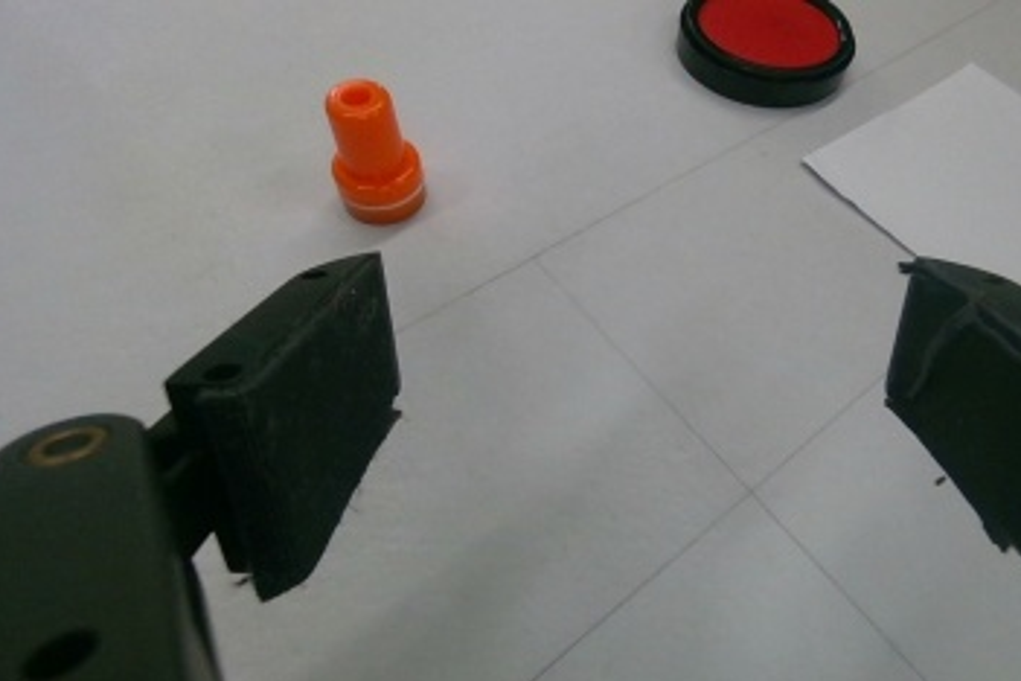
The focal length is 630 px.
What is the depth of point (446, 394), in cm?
16.3
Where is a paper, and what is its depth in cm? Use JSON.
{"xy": [1002, 196], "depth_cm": 22.0}
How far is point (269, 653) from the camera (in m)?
0.128
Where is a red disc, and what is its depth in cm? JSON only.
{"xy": [775, 33], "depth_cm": 24.1}
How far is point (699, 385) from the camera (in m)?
0.170
